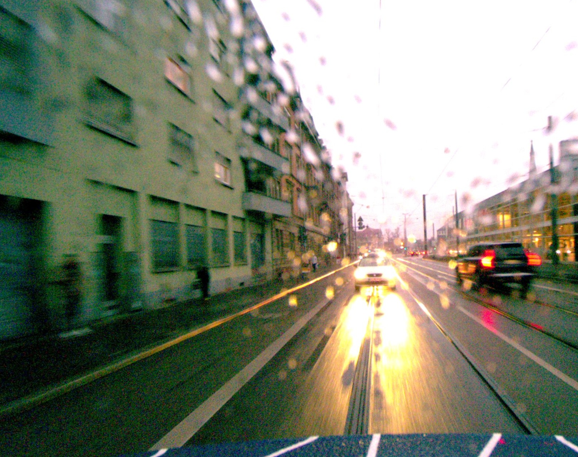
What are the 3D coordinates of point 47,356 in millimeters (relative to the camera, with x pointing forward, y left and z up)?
(7641, 4201, -2386)

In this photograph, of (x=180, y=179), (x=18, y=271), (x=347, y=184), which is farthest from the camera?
(x=347, y=184)

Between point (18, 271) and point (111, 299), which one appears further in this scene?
point (111, 299)

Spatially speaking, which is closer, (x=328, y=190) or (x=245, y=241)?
(x=245, y=241)

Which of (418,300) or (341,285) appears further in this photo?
(341,285)

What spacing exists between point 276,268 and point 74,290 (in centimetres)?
1656

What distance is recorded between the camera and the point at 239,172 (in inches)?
773

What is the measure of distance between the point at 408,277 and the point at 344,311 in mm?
11714

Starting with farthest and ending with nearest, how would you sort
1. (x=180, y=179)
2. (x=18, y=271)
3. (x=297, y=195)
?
1. (x=297, y=195)
2. (x=180, y=179)
3. (x=18, y=271)

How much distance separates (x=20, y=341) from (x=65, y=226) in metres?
2.51

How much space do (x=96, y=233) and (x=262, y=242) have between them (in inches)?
500

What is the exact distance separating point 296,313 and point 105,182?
237 inches

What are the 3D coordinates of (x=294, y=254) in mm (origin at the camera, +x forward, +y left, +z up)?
(29965, -765, -2165)

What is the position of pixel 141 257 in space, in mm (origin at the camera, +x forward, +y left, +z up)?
(11821, 4068, -922)

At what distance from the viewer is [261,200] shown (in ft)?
66.9

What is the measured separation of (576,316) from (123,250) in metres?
11.9

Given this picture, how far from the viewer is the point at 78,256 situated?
32.0 feet

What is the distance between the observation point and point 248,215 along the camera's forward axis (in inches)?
804

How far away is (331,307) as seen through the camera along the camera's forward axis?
431 inches

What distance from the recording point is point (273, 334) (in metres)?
7.97

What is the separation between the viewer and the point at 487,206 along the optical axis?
3737 centimetres

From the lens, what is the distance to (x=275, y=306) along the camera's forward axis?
12.9 metres

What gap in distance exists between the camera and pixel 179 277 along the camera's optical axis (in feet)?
44.6
